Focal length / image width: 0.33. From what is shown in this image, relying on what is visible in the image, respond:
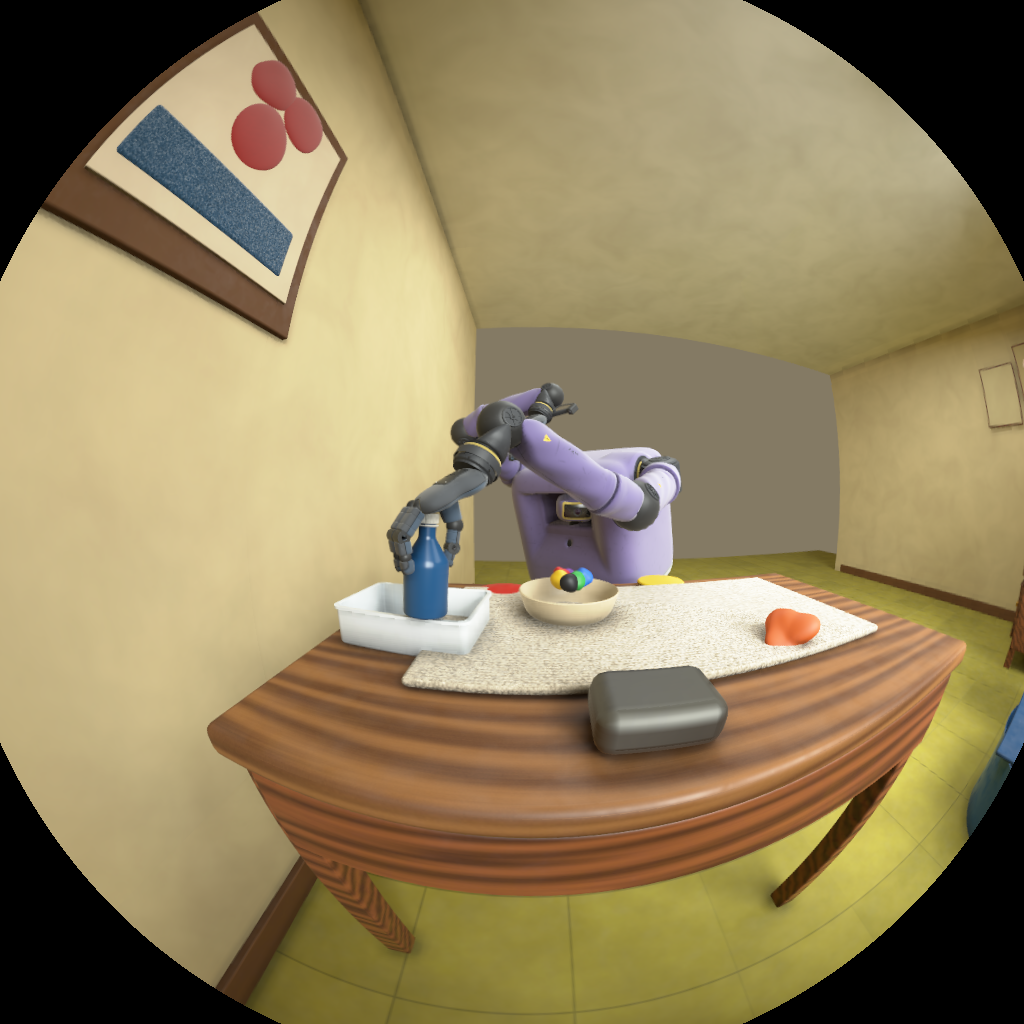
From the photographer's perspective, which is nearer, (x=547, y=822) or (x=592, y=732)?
(x=547, y=822)

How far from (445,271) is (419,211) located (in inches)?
24.63

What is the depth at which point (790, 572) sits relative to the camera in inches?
129.59

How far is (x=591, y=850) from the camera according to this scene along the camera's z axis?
0.556 ft

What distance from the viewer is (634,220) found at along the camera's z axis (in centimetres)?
146.5

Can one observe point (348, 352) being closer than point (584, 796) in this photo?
No

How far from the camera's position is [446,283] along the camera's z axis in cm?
187.0

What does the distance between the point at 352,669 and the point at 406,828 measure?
0.729 feet

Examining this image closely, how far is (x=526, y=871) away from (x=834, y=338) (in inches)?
176.94

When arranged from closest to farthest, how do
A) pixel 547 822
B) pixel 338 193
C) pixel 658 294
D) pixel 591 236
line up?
pixel 547 822 → pixel 338 193 → pixel 591 236 → pixel 658 294

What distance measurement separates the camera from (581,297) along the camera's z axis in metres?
2.518

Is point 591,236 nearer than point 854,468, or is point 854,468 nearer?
point 591,236

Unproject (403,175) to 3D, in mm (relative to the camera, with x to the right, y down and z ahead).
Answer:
(-482, -1495, 913)

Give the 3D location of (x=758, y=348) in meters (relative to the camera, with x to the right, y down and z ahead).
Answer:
(2.864, -1.900, 2.879)

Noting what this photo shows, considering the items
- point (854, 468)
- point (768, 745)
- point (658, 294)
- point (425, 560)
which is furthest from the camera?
point (854, 468)

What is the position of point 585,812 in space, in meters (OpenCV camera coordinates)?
(0.051, 0.209, 0.166)

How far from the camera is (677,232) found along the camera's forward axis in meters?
1.488

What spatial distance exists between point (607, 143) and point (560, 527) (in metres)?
1.872

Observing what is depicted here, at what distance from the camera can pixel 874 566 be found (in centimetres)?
235.5

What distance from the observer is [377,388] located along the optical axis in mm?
1082

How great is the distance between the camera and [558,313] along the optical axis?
9.311 feet

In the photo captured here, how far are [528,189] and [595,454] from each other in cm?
167.2

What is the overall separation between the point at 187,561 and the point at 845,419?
5.652m
